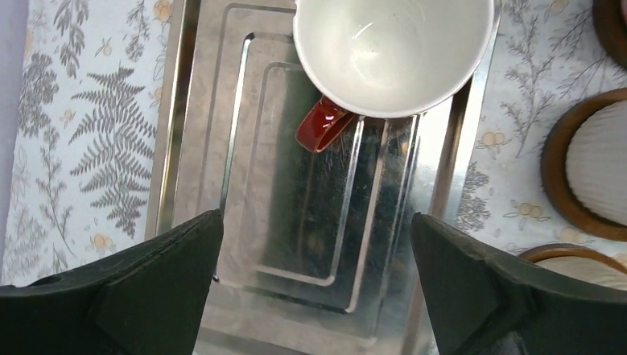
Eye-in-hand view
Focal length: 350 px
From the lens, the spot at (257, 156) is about 299 millimetres away.
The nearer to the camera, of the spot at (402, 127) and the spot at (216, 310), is the spot at (402, 127).
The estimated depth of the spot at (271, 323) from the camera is 307 millimetres.
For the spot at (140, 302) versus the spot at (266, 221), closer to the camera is the spot at (140, 302).
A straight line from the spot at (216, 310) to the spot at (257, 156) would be 146 millimetres long.
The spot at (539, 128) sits 256 millimetres from the camera.
